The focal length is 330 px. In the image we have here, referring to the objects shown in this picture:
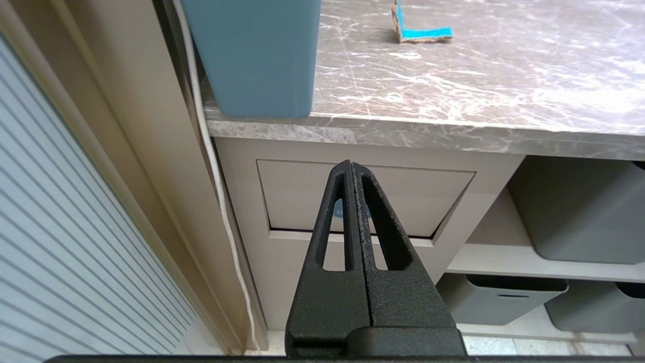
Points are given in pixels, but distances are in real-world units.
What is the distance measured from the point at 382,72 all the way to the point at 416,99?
6.0 centimetres

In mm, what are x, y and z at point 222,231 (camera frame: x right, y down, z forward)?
(-160, 72, 532)

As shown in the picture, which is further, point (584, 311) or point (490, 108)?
point (584, 311)

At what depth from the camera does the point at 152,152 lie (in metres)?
0.384

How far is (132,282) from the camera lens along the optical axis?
44.5 cm

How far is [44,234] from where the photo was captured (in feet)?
1.002

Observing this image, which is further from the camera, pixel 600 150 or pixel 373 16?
pixel 373 16

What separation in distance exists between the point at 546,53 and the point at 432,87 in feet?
0.658

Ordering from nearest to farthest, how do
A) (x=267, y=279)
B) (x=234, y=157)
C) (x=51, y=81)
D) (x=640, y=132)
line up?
(x=51, y=81)
(x=640, y=132)
(x=234, y=157)
(x=267, y=279)

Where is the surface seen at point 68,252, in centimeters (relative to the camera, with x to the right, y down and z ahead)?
(-26.1, 6.7, 33.5)

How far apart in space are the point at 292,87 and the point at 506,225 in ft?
2.231

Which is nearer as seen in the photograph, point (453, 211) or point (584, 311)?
point (453, 211)

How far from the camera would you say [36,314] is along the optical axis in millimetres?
309

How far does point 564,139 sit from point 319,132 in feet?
0.868

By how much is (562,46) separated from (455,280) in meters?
0.597

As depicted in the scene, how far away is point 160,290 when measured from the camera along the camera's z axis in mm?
517

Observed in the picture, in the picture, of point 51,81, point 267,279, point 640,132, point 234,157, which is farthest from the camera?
point 267,279

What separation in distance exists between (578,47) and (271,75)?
0.445 meters

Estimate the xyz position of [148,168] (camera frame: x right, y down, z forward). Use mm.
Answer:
(-213, -23, 402)

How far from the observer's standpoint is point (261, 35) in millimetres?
268

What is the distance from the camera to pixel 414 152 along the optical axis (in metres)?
0.423

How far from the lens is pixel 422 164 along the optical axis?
444mm

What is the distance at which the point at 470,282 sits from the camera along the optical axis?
850 millimetres
